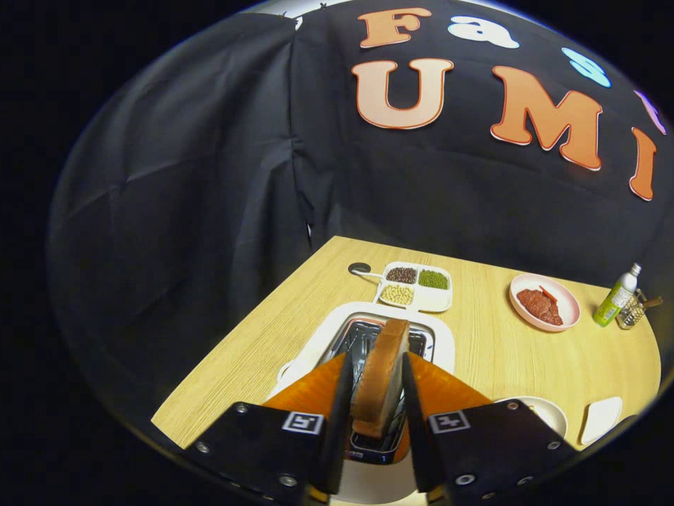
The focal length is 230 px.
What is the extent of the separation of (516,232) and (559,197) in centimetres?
19.5

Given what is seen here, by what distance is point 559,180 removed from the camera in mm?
375

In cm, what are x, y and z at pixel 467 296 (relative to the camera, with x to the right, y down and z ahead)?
(28.2, 10.9, 43.8)

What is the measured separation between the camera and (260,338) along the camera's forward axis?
367mm

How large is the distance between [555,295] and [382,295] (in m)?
0.46

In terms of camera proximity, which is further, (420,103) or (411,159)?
(411,159)

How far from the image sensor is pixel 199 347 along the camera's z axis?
2.251 ft

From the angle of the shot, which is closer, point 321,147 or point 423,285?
point 423,285

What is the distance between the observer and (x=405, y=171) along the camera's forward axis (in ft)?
2.17

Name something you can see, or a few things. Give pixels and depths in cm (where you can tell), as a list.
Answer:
- bread slice (382,372)
- table (498,351): 29.2 cm
- toaster (372,330): 19.6 cm

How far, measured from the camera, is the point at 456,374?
0.27 metres

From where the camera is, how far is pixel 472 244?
0.64 metres

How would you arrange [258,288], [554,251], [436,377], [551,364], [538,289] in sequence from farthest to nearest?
[258,288] → [554,251] → [538,289] → [551,364] → [436,377]

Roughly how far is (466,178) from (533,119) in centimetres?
31.2

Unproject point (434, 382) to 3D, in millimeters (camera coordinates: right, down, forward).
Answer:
(45, 74, 90)

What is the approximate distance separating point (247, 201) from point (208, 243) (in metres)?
0.20

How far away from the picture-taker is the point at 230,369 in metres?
0.30

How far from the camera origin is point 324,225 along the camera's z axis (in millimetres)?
957
